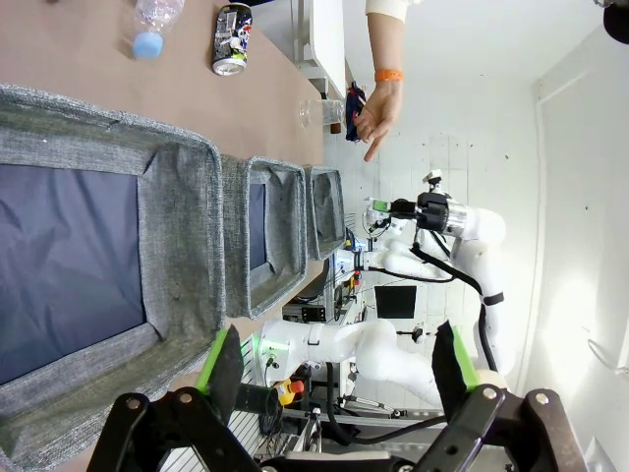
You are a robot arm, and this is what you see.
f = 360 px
- What's the depth to the surface at (542, 369)? Report lengths in cm. A rough figure will do. Say it as you would aloud.
- two hundred ninety-seven centimetres
- which one is more distant the surface at (376, 273) or the surface at (82, 165)
- the surface at (376, 273)
- Looking at this photo, what's the depth of the surface at (409, 52)? Report lengths in cm. A rough figure will do. Say it as you would aloud.
- two hundred seventy-eight centimetres
